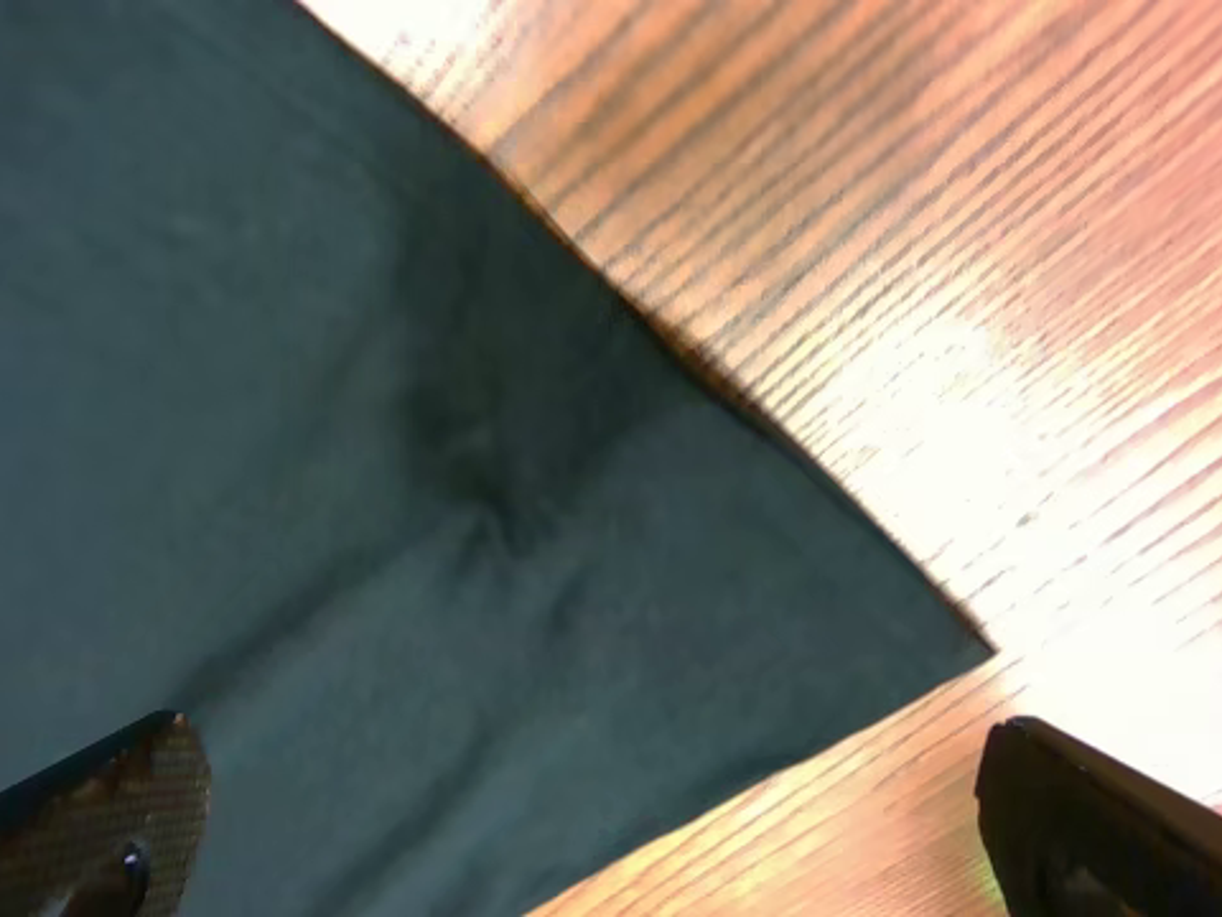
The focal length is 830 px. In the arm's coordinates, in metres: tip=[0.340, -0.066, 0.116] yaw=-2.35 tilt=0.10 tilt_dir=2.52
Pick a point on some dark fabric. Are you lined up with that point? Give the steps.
Dark fabric: at (260, 459)
Going straight down, the gripper lands at: (585, 345)
Error right in the picture ≈ -0.086 m
Error up in the picture ≈ -0.033 m
Picture right, in the arm's axes = (cos(yaw), sin(yaw)) = (cos(-2.35), sin(-2.35)) = (-0.703, -0.711)
Picture up, in the arm's axes = (-sin(yaw), cos(yaw)) = (0.711, -0.703)
Move = error right × picture right + error up × picture up = -0.086 × (-0.703, -0.711) + (-0.033) × (0.711, -0.703) = (0.037, 0.084) m
New position = tip + move = (0.340, -0.066) + (0.037, 0.084) = (0.377, 0.018) m
Distance to move = √(0.037² + 0.084²) = 0.092 m
Lined up (within 0.02 m)? 0.092 ≥ 0.02, so no
